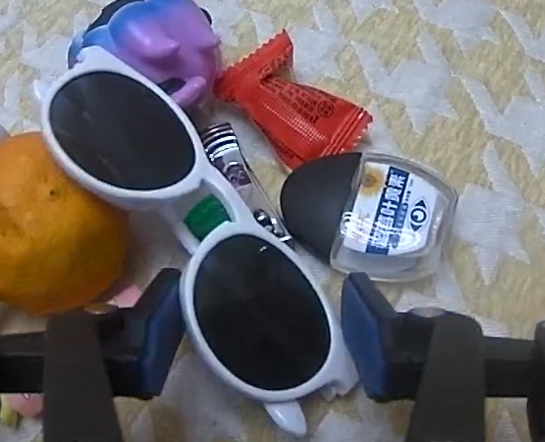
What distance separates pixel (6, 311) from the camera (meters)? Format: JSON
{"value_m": 0.17}
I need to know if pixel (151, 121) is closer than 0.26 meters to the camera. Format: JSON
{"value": true}
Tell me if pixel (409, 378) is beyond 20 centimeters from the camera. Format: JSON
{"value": false}
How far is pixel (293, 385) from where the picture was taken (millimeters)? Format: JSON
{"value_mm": 142}
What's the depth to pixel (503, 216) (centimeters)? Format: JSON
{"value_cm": 19}
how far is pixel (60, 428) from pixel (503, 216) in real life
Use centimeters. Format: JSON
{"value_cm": 16}
